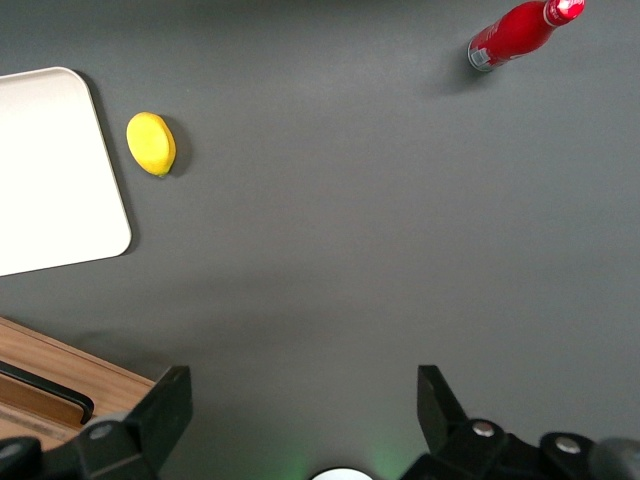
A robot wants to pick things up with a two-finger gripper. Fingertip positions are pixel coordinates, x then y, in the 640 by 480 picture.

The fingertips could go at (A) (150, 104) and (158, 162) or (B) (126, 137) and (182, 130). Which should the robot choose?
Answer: B

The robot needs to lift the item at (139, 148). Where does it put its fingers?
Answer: [[125, 143], [187, 144]]

